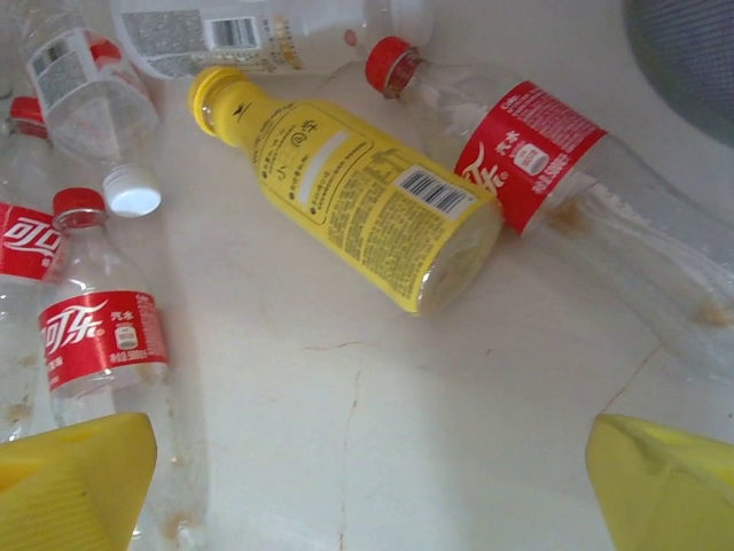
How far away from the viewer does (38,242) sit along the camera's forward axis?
29.7 centimetres

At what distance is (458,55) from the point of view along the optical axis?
0.930ft

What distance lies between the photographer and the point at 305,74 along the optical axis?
28.6 cm

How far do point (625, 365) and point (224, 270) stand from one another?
0.241 m

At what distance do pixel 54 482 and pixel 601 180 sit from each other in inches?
8.03

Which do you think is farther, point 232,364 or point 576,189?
point 232,364

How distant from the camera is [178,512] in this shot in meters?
0.274

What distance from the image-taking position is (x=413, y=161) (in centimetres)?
20.6

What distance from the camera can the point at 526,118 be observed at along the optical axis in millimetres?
201

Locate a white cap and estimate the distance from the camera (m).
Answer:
(133, 191), 0.278 m

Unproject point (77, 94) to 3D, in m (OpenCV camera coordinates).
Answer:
(-0.180, -0.113, 0.280)

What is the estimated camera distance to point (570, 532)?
220mm

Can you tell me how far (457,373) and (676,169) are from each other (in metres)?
0.160

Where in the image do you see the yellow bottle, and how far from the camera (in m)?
[350,189], 0.205 m

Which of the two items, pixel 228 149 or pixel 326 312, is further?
pixel 228 149

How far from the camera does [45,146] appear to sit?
33.1 centimetres

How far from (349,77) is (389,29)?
0.181 feet

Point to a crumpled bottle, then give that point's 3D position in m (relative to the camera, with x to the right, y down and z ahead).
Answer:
(80,80), at (-0.179, -0.122, 0.281)

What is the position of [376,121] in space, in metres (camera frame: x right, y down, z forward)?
(0.008, -0.099, 0.289)
